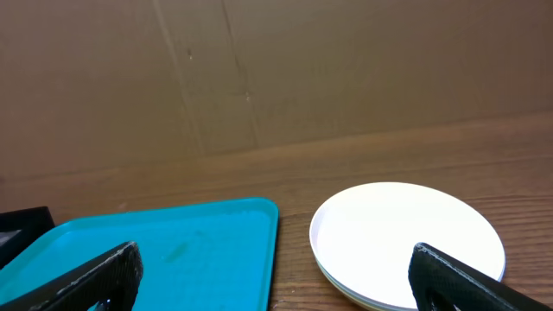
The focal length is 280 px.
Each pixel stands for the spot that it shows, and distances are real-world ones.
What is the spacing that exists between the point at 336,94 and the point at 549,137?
0.35m

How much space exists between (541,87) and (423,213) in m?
0.39

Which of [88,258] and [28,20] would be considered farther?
[28,20]

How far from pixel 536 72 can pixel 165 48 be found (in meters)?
0.70

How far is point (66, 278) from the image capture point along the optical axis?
0.217ft

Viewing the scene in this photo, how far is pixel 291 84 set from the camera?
1.899 feet

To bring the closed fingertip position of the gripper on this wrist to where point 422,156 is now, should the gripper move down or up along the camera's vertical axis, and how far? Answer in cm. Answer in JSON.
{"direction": "up", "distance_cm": 3.1}

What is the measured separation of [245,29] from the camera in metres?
0.55

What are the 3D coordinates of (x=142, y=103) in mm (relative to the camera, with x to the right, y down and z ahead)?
(-310, -120, 657)

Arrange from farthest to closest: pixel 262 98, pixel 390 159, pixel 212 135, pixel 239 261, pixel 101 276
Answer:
pixel 212 135, pixel 262 98, pixel 390 159, pixel 239 261, pixel 101 276

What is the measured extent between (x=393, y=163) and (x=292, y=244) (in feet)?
0.77

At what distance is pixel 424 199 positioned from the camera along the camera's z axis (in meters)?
0.35

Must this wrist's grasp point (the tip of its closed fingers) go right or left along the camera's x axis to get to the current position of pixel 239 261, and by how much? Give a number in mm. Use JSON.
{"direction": "left", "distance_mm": 42}

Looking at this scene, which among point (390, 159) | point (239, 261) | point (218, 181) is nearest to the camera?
point (239, 261)

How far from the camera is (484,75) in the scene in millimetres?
503

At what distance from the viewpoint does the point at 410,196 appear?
35.5 centimetres

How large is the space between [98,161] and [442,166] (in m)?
0.80

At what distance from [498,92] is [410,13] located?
0.725 ft

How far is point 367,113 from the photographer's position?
0.57 metres

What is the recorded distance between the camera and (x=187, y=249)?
38.5 cm

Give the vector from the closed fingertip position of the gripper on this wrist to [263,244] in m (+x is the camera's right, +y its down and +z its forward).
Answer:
(-0.014, 0.081, 0.268)

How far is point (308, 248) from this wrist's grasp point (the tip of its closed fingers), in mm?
265

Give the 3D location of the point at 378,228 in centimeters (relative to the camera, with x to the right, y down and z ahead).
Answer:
(12.7, 9.0, 34.0)

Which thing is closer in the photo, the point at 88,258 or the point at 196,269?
the point at 196,269

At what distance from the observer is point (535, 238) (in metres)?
0.29

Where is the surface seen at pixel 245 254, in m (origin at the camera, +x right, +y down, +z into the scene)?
(-0.036, 0.126, 0.353)

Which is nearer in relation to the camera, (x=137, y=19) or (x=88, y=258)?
(x=88, y=258)
